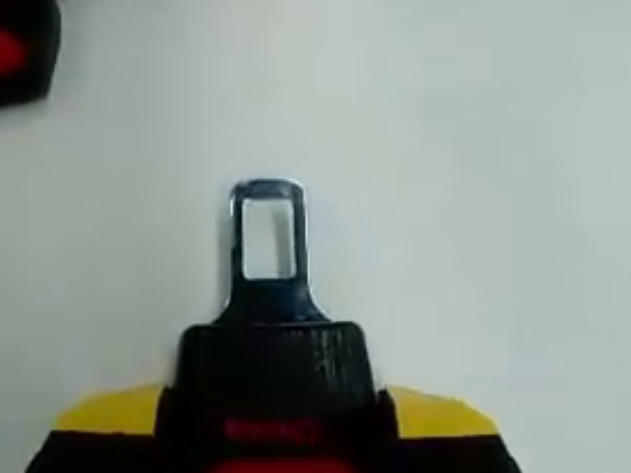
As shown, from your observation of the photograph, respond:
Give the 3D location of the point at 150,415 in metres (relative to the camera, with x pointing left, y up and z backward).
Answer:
(0.034, -0.039, -0.093)

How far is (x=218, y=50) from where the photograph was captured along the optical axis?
17.3 centimetres

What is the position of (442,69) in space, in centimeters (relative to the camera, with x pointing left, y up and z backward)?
(-5.3, 6.7, -18.5)

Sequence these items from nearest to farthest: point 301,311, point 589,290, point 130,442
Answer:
1. point 130,442
2. point 301,311
3. point 589,290

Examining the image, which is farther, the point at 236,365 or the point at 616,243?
the point at 616,243

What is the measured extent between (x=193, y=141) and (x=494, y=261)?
112 mm

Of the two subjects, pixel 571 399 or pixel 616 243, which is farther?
pixel 616 243

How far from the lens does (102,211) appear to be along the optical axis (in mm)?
145

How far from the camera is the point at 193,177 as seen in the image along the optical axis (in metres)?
0.154

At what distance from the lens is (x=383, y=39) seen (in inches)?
7.31

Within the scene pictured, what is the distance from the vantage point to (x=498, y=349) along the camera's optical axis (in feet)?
0.488

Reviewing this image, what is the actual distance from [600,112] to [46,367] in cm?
24.6

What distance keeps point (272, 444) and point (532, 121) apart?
0.519 feet

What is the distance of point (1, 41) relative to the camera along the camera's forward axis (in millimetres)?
128

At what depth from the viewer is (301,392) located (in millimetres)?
117

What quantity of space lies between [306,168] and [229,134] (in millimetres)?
29

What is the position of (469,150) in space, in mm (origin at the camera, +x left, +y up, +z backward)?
(-58, 31, -173)

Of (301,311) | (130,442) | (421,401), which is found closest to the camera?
(130,442)

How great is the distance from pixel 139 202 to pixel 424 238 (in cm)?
9.4

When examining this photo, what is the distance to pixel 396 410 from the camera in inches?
4.08

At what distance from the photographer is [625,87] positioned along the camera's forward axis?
0.667 feet

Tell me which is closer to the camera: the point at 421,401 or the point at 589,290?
the point at 421,401

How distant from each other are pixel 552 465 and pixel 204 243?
14.0cm
